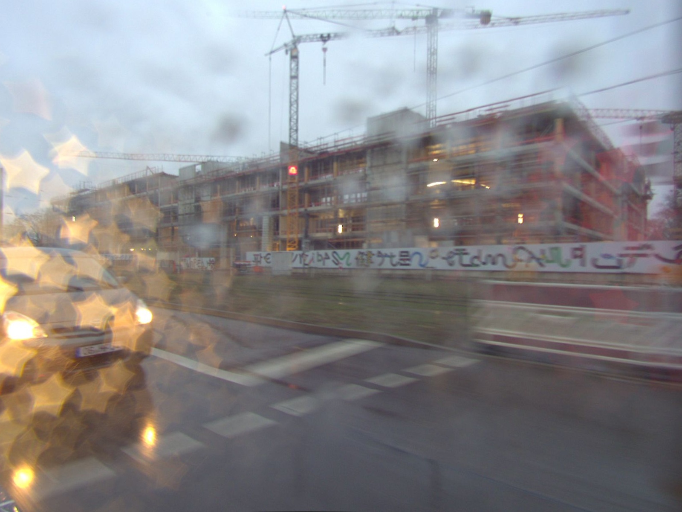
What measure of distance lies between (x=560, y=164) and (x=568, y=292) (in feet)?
132

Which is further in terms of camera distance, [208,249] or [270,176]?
[208,249]

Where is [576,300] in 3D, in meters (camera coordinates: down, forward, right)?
(0.57, 5.89, 3.10)

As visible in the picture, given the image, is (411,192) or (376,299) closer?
(376,299)

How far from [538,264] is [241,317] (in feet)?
95.6

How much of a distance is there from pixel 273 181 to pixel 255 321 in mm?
66134

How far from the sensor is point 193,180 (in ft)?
252

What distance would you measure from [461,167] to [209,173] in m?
47.2

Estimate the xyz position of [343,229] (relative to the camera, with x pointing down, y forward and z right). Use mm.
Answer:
(-3494, 57331, 269)

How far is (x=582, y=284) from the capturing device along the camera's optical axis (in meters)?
5.85

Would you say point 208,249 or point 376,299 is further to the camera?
point 208,249

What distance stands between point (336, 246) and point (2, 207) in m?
37.3

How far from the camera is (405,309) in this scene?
462 inches

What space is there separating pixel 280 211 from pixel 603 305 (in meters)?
60.8

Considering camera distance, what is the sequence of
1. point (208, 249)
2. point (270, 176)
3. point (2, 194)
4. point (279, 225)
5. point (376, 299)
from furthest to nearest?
point (208, 249), point (270, 176), point (279, 225), point (2, 194), point (376, 299)

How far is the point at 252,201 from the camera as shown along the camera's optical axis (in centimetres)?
7243

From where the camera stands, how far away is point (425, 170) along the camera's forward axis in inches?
1987

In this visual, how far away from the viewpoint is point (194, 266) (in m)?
71.9

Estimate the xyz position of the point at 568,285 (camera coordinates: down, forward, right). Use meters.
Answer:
(0.39, 5.96, 3.04)

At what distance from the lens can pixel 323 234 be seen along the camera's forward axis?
195ft

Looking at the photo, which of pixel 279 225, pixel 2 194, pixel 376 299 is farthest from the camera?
pixel 279 225

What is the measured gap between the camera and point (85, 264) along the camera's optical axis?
6352 millimetres

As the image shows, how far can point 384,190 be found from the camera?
5319 centimetres
